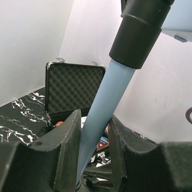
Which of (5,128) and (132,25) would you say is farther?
(5,128)

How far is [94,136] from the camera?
5.08 inches

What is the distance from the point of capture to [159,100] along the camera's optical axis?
0.71 m

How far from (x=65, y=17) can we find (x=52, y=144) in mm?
775

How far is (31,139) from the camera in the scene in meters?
0.53

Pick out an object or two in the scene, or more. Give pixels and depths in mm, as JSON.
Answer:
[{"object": "steep music stand pole", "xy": [105, 100], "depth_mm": 118}]

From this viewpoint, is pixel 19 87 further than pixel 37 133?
Yes

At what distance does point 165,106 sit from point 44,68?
1.983ft

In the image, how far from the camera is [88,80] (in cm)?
71.2

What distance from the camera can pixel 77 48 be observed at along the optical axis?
0.78 m

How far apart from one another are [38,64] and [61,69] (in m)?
0.18

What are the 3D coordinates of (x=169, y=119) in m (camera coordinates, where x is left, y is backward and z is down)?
(-0.342, -0.724, 0.111)

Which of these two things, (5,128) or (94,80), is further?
(94,80)

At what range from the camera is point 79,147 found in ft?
0.22

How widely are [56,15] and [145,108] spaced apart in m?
0.58

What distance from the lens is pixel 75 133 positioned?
90mm

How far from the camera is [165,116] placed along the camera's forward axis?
28.55 inches

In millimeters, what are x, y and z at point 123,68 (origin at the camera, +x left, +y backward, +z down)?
(-19, -108, -19)
